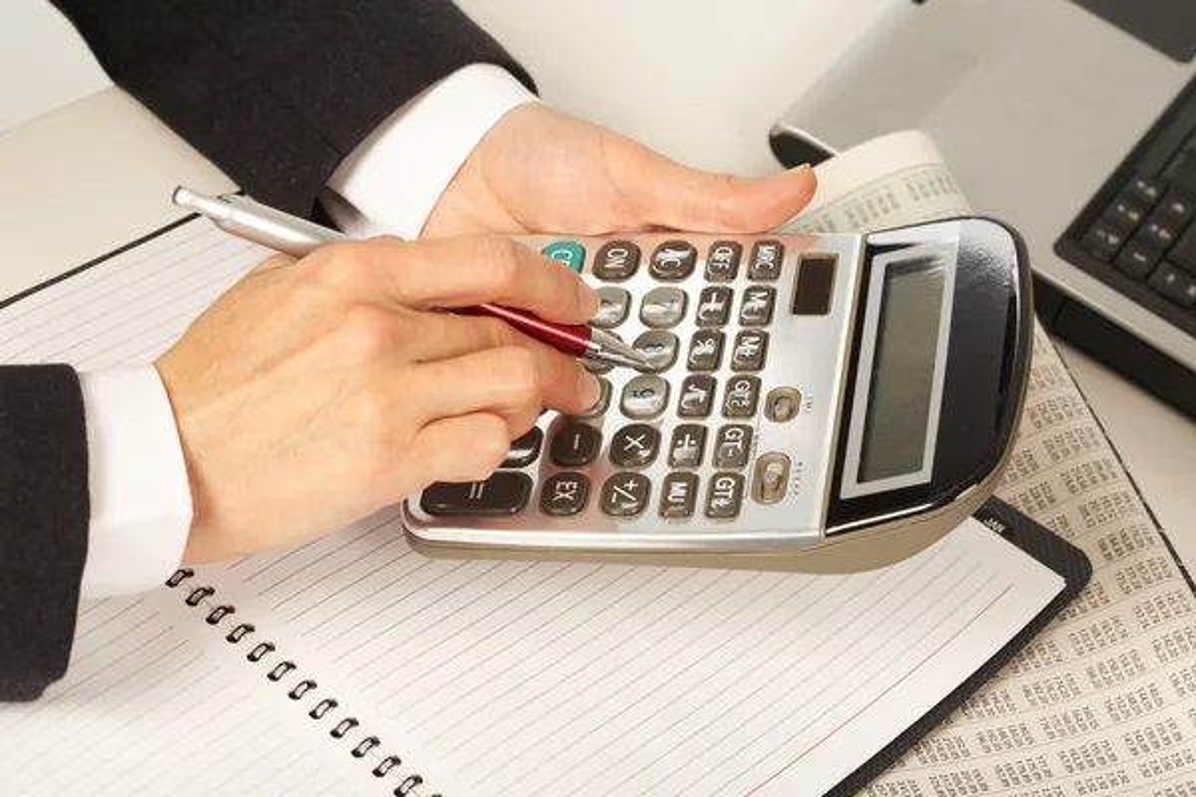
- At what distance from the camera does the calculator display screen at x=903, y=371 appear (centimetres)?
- I'd estimate 59.7 centimetres.
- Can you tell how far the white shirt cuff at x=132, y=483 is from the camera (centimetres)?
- Its depth is about 58.1 centimetres.
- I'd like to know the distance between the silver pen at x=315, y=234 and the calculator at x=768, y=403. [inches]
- About 5.3 inches apart.
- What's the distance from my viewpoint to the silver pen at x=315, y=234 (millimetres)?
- The silver pen at x=315, y=234 sits about 609 millimetres away.
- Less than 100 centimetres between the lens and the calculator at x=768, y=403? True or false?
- True.
